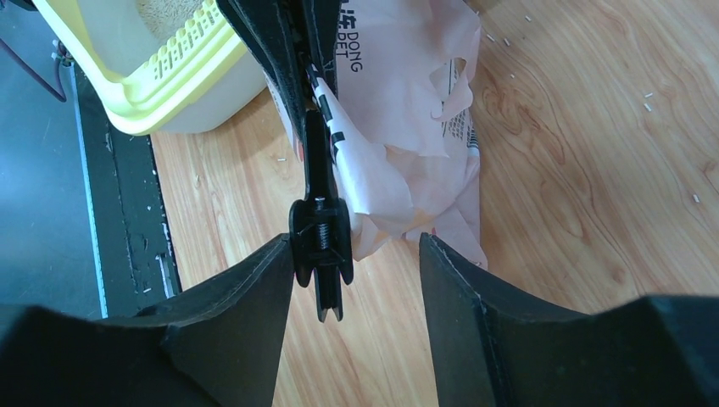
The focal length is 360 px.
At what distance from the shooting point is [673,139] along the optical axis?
0.230 meters

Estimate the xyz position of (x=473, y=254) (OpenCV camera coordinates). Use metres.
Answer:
(0.085, 0.038, 0.261)

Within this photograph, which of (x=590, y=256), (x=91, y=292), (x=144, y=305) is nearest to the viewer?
(x=590, y=256)

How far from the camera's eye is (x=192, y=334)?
6.1cm

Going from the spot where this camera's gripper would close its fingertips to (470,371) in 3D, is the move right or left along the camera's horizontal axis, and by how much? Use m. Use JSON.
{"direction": "right", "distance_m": 0.031}

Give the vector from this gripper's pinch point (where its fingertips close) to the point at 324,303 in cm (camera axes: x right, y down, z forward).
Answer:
(-0.8, 2.6, 0.6)

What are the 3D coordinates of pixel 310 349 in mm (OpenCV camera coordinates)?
(-39, 129, 315)

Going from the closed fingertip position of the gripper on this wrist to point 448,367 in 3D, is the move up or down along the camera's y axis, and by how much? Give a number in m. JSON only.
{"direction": "down", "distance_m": 0.028}

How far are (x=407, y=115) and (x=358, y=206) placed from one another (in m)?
0.074

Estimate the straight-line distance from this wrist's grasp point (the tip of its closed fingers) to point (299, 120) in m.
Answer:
0.054

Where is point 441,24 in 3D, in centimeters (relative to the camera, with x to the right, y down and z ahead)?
(4.7, -9.8, 20.0)

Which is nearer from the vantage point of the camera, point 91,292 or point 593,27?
point 593,27

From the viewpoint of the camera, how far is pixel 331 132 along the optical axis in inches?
5.33

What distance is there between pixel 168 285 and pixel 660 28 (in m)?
0.489

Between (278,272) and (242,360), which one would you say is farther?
(278,272)

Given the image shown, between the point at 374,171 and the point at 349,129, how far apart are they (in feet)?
0.060

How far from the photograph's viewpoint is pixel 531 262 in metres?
0.253

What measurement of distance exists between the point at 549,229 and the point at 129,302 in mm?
440

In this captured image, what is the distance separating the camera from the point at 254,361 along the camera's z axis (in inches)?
3.76

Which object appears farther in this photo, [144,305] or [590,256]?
[144,305]

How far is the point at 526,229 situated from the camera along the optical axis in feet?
0.847

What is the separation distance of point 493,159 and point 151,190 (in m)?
0.387

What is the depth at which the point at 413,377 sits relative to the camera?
0.901ft

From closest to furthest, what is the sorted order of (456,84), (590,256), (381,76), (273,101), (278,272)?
(278,272) < (381,76) < (456,84) < (590,256) < (273,101)

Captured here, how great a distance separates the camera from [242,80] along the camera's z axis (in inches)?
13.23

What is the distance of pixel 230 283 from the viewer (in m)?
0.094

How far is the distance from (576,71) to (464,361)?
25.7 cm
